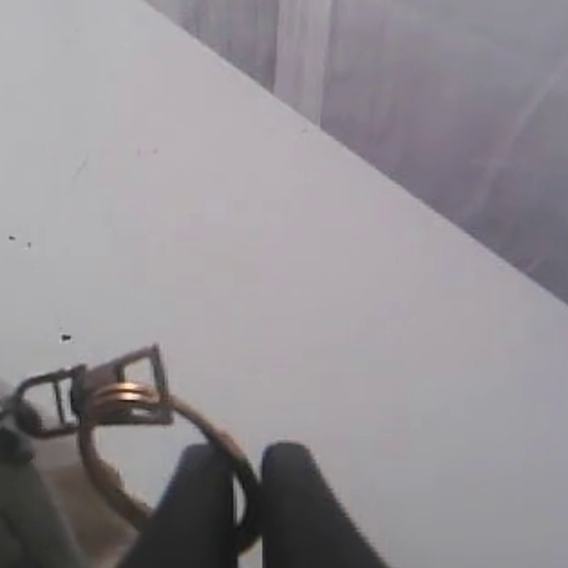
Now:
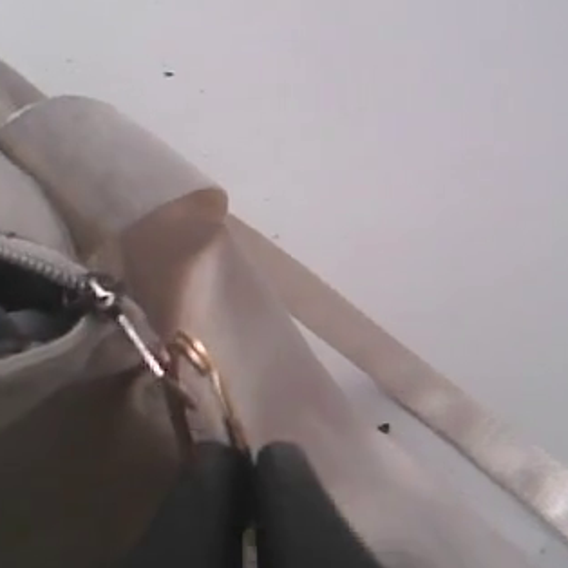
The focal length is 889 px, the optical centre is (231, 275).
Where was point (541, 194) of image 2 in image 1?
[454, 450]
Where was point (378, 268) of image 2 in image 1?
hidden
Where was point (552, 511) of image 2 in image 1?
out of view
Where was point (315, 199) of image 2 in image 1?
hidden
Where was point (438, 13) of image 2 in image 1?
[329, 267]
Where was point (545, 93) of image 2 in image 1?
[441, 344]
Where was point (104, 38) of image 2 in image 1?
out of view
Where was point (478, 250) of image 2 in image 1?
[401, 515]
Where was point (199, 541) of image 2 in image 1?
on the gripper
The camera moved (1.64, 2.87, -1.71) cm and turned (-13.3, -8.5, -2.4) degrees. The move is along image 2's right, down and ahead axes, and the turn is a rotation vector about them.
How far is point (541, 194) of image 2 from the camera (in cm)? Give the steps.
Same point in image 1: (454, 450)
Lens distortion: small
Without the rotation = (454, 450) rotated by (13.3, 8.5, 2.4) degrees = (592, 257)
Shift in y = 257 - 194 = 63 px
Pixels from centre = 257 - 275 = -18 px
Depth = (focal length * move down - pixels from centre * move ahead) / shift = (889 * 2.87 - (-18) * (-1.71)) / 63 = (2551.43 - 30.78) / 63 = 2520.65 / 63 = 40.0 cm
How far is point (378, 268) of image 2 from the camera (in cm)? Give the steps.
Same point in image 1: hidden, so can't triangulate
Estimated depth ≈ 38.8 cm
